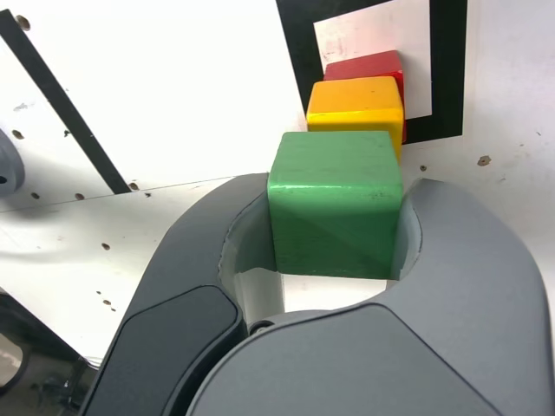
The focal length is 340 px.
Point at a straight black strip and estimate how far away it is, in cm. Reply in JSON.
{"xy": [80, 126], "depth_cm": 26.7}
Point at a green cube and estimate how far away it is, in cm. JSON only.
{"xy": [336, 184], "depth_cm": 9.8}
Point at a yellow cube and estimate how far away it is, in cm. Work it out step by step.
Pixel: (359, 103)
Edges: (308, 110), (403, 119)
Size in pixels = sqrt((403 - 308)**2 + (119 - 110)**2) = 95 px
Actual size ~ 3.9 cm
Distance from the camera = focal length * actual size / size in pixels = 340 * 3.9 / 95 = 14.0 cm
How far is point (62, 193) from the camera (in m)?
0.321
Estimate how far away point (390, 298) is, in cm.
6.3
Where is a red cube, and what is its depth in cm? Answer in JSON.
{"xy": [384, 64], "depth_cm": 17.7}
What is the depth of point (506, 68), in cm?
18.9
